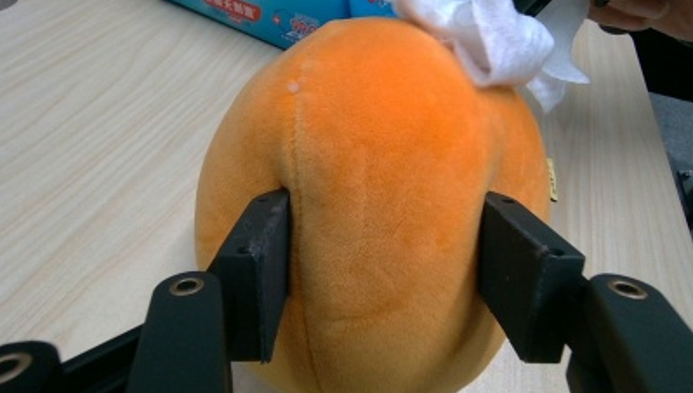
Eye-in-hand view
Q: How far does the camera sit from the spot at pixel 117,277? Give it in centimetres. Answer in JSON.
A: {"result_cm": 16.2}
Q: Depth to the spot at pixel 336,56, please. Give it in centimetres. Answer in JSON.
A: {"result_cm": 9.2}
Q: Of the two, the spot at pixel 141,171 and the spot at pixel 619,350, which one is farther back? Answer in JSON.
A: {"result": "spot at pixel 141,171"}
